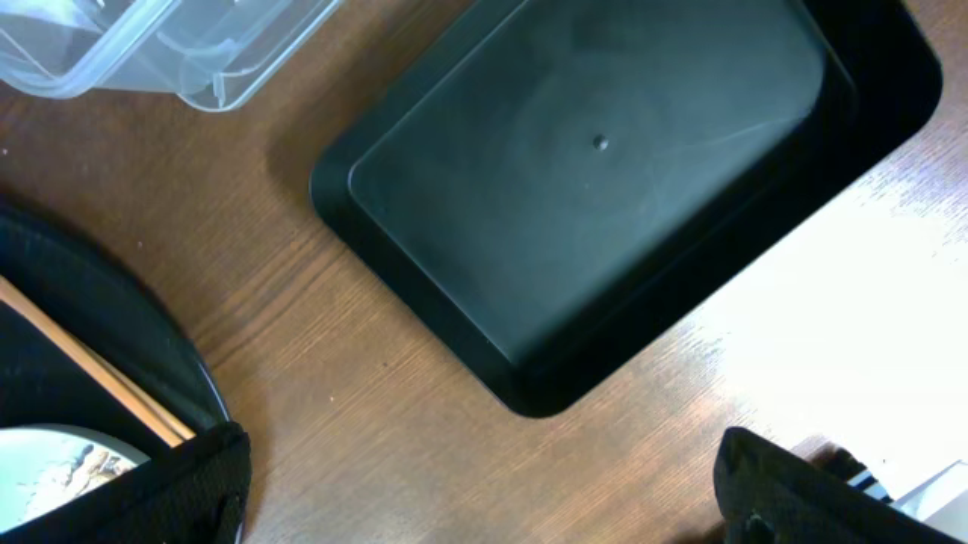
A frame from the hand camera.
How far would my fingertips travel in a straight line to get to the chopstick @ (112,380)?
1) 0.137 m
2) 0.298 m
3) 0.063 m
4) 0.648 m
2)

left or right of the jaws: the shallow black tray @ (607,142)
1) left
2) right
2)

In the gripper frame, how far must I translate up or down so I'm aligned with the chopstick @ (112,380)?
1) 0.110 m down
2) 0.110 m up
1)

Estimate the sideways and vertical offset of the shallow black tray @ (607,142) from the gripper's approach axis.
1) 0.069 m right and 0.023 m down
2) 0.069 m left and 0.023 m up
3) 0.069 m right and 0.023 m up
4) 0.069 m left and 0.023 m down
3)

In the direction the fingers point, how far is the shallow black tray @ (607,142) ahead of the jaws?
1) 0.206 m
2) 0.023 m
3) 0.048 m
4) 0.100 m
1)

